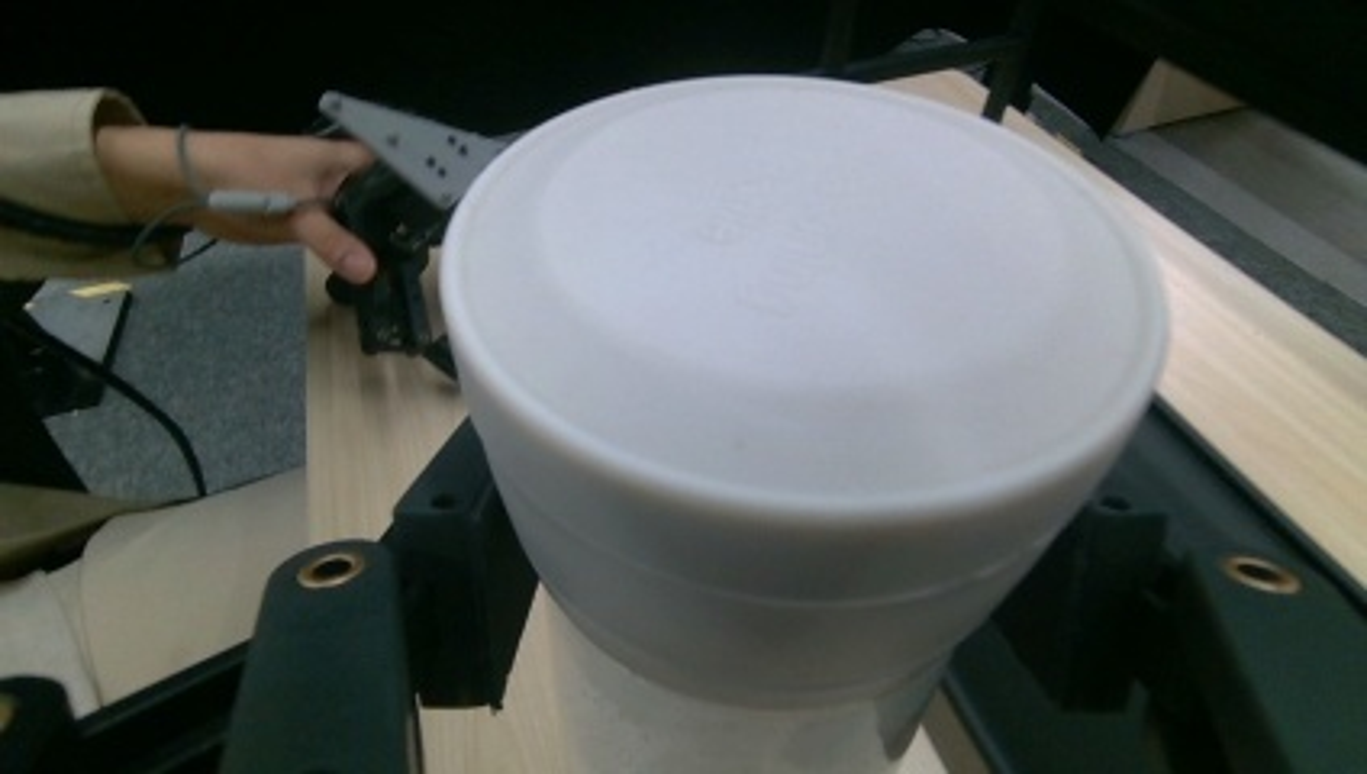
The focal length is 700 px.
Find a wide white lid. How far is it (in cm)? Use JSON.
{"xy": [804, 301], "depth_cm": 5.8}
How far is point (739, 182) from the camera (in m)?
0.068
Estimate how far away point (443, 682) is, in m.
0.076
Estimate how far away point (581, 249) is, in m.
0.061
